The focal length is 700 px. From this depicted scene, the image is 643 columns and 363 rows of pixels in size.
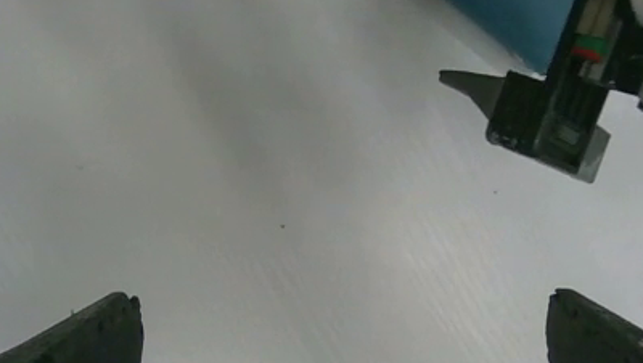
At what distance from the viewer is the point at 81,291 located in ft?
0.983

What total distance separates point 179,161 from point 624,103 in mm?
238

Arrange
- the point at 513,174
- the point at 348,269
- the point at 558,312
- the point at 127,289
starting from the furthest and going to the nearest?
the point at 513,174 → the point at 348,269 → the point at 127,289 → the point at 558,312

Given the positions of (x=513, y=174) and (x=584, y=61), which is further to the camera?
(x=513, y=174)

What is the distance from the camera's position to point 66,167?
0.986ft

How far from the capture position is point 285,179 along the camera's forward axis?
324mm

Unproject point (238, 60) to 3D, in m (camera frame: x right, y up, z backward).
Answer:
(-0.037, 0.055, -0.321)

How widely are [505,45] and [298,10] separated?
0.104m

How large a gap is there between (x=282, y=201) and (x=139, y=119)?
0.073 meters

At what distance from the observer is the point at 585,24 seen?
194mm

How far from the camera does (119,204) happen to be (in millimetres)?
305

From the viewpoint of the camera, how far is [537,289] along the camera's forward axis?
35.5 cm

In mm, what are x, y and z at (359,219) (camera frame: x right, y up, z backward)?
(18, -18, -332)

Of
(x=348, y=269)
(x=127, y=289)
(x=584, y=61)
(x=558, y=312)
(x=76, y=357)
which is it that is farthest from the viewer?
(x=348, y=269)

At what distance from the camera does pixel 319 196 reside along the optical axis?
1.076ft

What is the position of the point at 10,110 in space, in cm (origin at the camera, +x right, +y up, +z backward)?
(-12.9, 2.9, -29.6)

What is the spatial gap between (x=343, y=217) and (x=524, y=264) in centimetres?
10.1

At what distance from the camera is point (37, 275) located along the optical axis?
29.6cm

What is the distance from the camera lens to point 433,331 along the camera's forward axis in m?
0.340

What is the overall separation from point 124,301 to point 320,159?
0.194 metres

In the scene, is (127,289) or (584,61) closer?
(584,61)

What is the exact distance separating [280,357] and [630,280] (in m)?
0.196

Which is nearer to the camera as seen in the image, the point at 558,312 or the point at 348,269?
the point at 558,312
